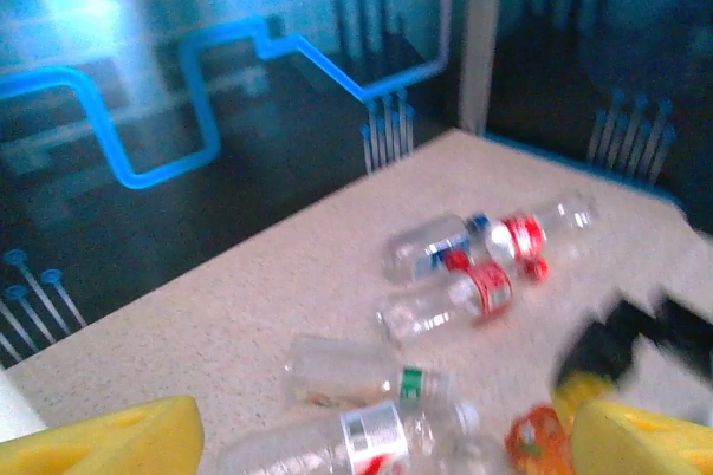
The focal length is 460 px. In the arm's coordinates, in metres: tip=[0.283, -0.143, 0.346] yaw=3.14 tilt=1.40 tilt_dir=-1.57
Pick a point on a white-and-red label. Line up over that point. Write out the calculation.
White-and-red label: at (356, 446)
Spot straight below the gripper: below the picture
Gap right in the picture ≈ -0.034 m
Gap up in the picture ≈ 0.152 m
Picture right, in the arm's axes = (cos(yaw), sin(yaw)) = (cos(3.14), sin(3.14)) = (-1.000, 0.002)
Picture up, in the arm's axes = (-sin(yaw), cos(yaw)) = (-0.002, -1.000)
Move = gap right × picture right + gap up × picture up = -0.034 × (-1.000, 0.002) + 0.152 × (-0.002, -1.000) = (0.034, -0.152) m
Target = tip + move = (0.283, -0.143) + (0.034, -0.152) = (0.317, -0.295) m
Length of the move = √(0.034² + (-0.152)²) = 0.156 m
Lined up already (within 0.02 m)? 0.156 ≥ 0.02, so no
